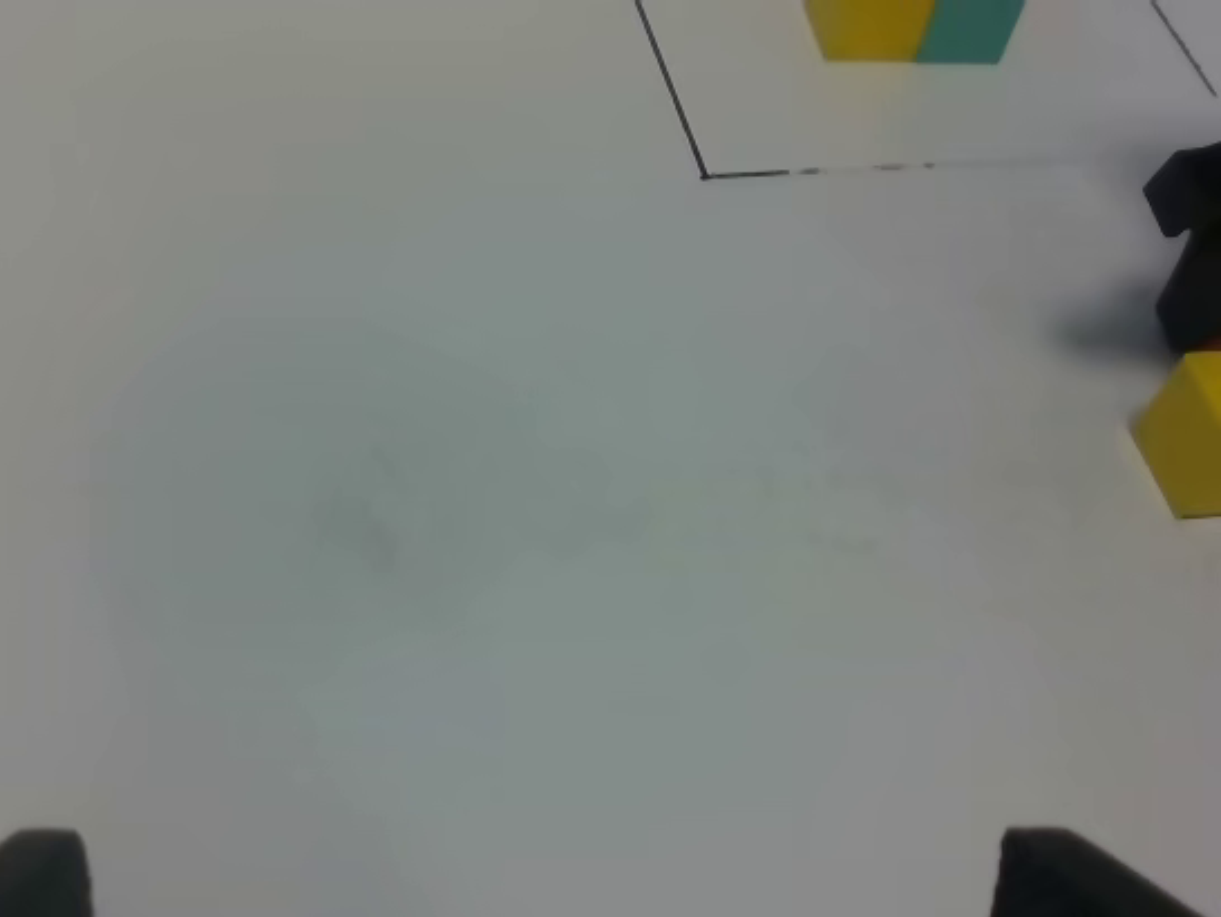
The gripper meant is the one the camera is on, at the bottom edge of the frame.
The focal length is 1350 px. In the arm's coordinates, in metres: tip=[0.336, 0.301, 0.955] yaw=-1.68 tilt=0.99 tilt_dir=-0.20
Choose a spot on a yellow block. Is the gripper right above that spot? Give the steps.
Yellow block: at (1188, 439)
Where the gripper would land: below the image
Offset right in the image ~ 0.237 m
Offset up in the image ~ 0.221 m
Image right, in the arm's axes = (cos(yaw), sin(yaw)) = (cos(-1.68), sin(-1.68)) = (-0.109, -0.994)
Image up, in the arm's axes = (-sin(yaw), cos(yaw)) = (0.994, -0.109)
Move = offset right * image right + offset up * image up = 0.237 * (-0.109, -0.994) + 0.221 * (0.994, -0.109) = (0.194, -0.260) m
New position = tip + move = (0.336, 0.301) + (0.194, -0.260) = (0.530, 0.041) m
Distance to move = sqrt(0.194**2 + (-0.260)**2) = 0.324 m
Lined up (within 0.02 m)? 0.324 >= 0.02, so no
